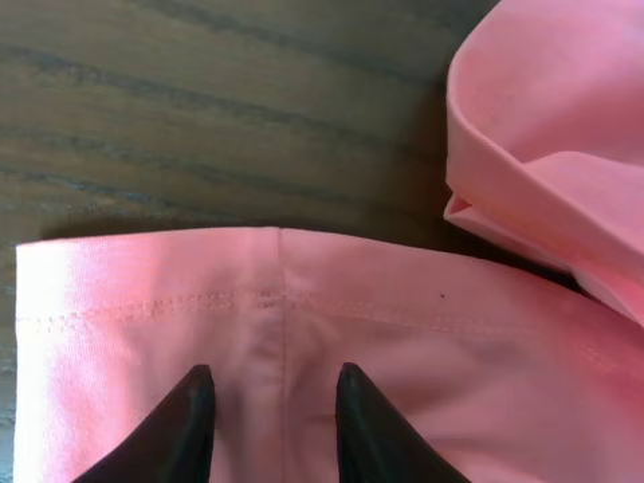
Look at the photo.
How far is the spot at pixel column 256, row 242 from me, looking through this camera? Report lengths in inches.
4.1 inches from the camera.
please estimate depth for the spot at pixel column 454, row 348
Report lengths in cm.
Approximately 11.2 centimeters.
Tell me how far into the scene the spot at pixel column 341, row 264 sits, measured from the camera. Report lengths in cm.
Approximately 10.7 centimeters.
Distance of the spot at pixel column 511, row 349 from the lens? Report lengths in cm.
Roughly 11.5 centimeters.
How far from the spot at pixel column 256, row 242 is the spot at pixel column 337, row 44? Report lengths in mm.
56 millimeters
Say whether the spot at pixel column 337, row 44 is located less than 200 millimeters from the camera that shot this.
yes
